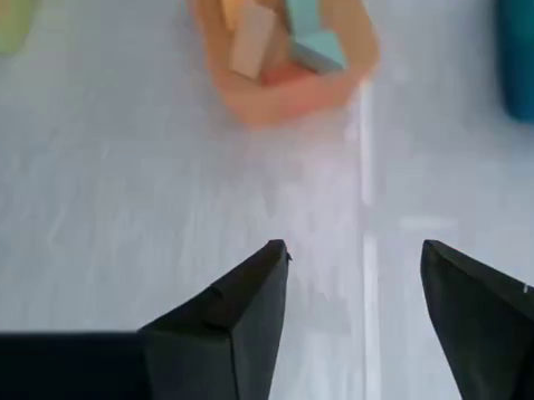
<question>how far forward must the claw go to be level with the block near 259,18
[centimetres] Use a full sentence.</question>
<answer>Along the gripper's pointing direction, the block near 259,18 lies ahead of the fingertips by 23.7 cm.</answer>
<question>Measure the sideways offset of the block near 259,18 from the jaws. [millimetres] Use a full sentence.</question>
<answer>The lateral shift required before the jaws line up with the block near 259,18 is 59 mm to the left.</answer>
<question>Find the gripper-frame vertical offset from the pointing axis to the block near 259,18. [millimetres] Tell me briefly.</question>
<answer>Go 92 mm up.</answer>
